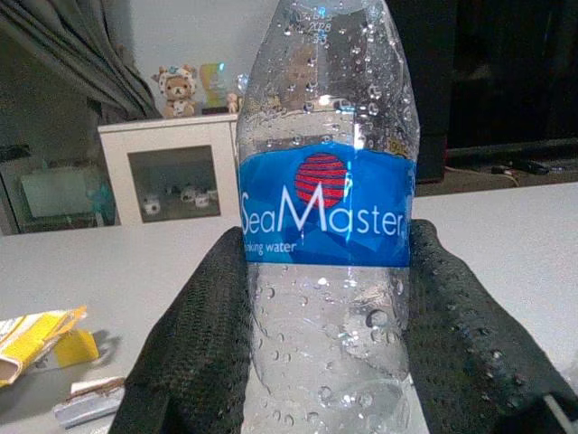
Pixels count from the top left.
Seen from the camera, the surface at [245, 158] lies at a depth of 91 mm.
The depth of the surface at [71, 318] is 330 mm.
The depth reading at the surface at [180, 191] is 1117 mm.
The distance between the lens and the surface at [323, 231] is 77 mm.
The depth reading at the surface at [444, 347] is 66 mm.
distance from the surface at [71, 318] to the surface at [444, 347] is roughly 354 mm
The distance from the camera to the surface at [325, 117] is 82 mm.
